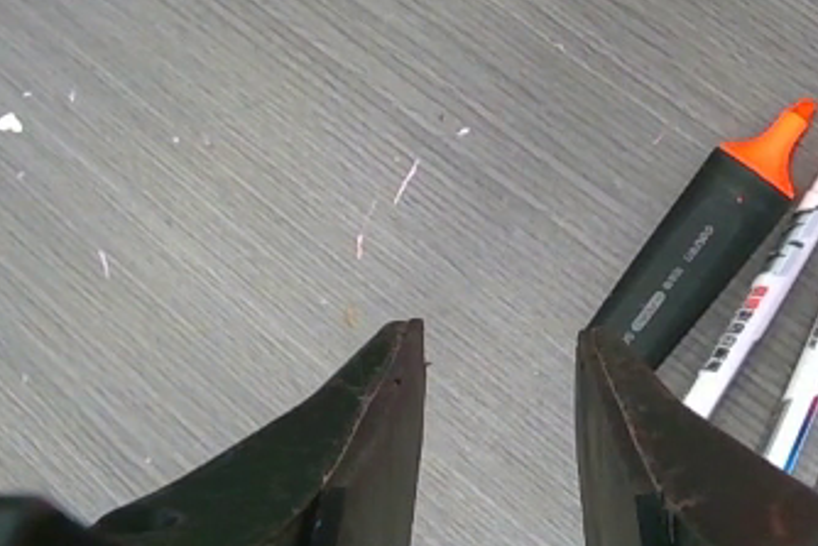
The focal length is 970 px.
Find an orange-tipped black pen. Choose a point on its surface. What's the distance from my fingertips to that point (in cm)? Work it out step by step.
Where the fingertips would meet: pixel (496, 347), depth ≈ 14.9 cm
Orange-tipped black pen: pixel (728, 209), depth ≈ 28.0 cm
Forward = object depth - fingertip depth = 28.0 - 14.9 = 13.1 cm
Right of the fingertips ≈ 6.6 cm
Down from the fingertips ≈ -2.4 cm
Distance = sqrt(forward^2 + right^2 + down^2) = sqrt(13.1^2 + 6.6^2 + (-2.4)^2) = 14.9 cm
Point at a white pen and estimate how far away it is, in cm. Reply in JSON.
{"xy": [765, 295], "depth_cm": 28.2}
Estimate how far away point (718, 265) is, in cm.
28.3
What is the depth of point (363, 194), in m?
0.320
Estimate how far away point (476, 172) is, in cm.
31.2
